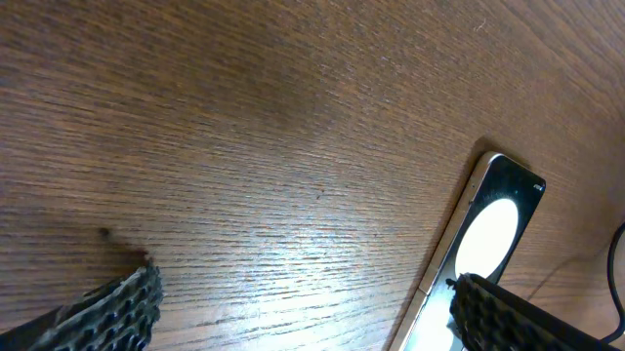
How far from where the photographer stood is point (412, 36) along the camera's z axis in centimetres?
12.0

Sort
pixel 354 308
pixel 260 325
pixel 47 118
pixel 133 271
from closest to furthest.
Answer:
pixel 47 118, pixel 133 271, pixel 260 325, pixel 354 308

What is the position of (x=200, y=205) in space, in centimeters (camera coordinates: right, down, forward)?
(-3.5, 0.9, 9.8)

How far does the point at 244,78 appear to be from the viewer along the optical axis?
93 millimetres

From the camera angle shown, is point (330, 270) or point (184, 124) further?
point (330, 270)

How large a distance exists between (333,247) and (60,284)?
90 millimetres

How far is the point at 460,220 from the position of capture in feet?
0.532

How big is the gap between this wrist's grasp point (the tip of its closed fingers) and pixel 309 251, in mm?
30

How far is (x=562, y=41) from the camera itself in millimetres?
174

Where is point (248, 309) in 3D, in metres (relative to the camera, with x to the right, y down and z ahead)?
(-0.024, 0.050, 0.119)

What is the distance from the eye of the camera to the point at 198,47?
8.5 cm

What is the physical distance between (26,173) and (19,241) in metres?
0.018

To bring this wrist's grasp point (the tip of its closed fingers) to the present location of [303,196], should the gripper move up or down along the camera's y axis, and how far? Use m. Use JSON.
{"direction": "up", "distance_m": 0.026}

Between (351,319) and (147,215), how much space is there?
0.106 meters

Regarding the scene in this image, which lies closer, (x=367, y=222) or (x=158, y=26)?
(x=158, y=26)

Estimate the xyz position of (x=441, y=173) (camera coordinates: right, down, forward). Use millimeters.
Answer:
(63, -2, 154)

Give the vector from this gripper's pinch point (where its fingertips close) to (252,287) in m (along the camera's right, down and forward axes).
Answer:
(-0.021, 0.007, 0.022)

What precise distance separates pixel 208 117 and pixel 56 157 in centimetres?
3.8

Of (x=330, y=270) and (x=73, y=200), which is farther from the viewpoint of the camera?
(x=330, y=270)

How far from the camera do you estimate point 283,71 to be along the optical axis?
9.9 cm

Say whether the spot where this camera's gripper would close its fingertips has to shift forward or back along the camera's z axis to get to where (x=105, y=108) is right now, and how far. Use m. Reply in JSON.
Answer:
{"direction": "back", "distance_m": 0.017}

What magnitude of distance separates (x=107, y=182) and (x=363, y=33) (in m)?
0.092

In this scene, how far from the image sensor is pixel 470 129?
15.5 centimetres

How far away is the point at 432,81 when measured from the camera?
0.433 feet

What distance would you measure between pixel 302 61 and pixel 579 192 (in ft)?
0.883

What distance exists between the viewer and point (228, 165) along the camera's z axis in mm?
99

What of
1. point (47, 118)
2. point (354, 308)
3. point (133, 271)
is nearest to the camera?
point (47, 118)
